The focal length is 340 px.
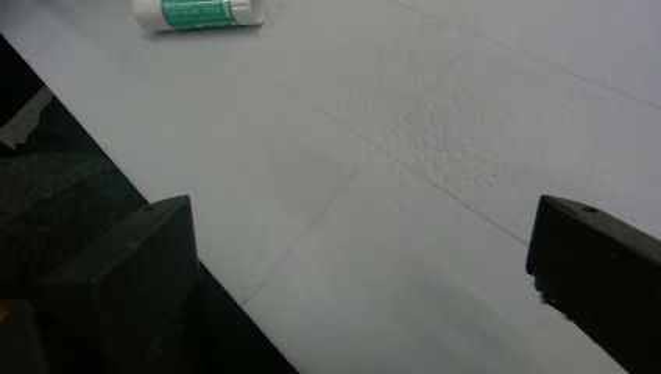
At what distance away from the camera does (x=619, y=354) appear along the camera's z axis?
0.067 m

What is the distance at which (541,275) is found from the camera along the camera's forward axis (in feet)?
0.289

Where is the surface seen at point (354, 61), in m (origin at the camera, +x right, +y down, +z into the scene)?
(0.016, -0.079, 0.213)

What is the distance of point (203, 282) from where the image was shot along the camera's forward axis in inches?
7.04

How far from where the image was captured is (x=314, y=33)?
230 millimetres

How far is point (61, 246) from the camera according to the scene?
0.597 feet

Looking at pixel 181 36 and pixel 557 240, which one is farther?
pixel 181 36

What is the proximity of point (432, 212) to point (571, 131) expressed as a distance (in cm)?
8.0

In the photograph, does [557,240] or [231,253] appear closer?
[557,240]

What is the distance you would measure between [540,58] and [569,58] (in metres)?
0.014

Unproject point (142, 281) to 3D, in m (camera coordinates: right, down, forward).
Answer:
(-0.037, 0.019, 0.066)

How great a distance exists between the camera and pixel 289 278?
0.559 feet

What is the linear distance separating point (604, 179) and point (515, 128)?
4.5 cm

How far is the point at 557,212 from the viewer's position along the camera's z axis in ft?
0.265

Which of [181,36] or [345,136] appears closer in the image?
[345,136]

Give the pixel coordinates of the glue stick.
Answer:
(198, 14)

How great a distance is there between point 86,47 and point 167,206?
28.5 centimetres

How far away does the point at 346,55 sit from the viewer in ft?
0.709
